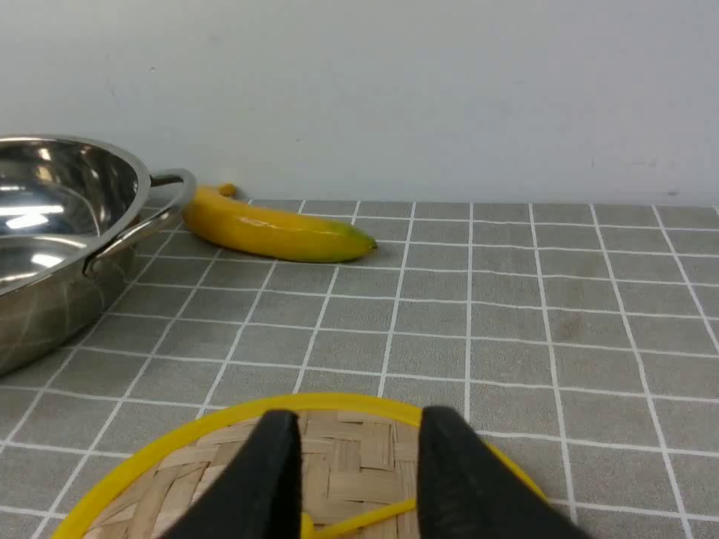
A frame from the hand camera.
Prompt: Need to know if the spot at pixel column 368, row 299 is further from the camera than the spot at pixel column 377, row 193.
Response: no

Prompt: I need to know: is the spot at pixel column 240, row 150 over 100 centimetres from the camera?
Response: no

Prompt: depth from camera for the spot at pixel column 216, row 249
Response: 51.8 centimetres

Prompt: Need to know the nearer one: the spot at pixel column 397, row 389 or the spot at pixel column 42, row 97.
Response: the spot at pixel column 397, row 389

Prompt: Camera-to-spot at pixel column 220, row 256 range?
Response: 50.8 centimetres

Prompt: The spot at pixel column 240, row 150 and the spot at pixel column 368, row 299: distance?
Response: 20.3 centimetres

